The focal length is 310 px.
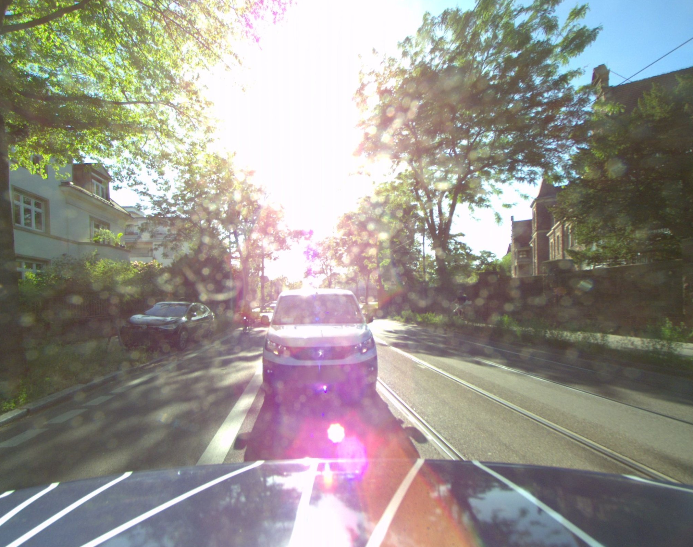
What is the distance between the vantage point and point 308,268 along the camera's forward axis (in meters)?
73.2

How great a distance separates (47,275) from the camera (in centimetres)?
964

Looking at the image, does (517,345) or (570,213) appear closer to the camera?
(517,345)

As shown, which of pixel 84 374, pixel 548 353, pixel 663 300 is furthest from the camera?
pixel 663 300

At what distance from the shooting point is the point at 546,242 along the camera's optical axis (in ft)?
195

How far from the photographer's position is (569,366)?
7.86 meters

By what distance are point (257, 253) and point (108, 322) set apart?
28851 millimetres

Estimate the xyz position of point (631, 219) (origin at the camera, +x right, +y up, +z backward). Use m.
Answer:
(11.13, 2.02, -13.82)

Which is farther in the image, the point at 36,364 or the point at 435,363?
the point at 435,363

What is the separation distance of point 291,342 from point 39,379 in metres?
4.87

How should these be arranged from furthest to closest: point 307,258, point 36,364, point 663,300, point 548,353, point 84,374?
1. point 307,258
2. point 663,300
3. point 548,353
4. point 84,374
5. point 36,364

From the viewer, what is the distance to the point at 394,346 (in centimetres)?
1083

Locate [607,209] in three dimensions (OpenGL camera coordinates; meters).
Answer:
(10.88, 2.60, -14.74)

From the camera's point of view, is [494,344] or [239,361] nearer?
[239,361]

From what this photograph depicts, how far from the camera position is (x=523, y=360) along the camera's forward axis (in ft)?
28.5

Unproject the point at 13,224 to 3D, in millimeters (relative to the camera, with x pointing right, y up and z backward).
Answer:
(-15442, 2302, -13215)

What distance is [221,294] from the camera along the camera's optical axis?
3037cm

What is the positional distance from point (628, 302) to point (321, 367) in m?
11.5

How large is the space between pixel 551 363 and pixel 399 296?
2600 centimetres

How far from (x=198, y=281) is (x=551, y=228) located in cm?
5922

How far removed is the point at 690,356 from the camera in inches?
316

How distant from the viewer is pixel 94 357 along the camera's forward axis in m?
7.08

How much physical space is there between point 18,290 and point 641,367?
19.4 meters
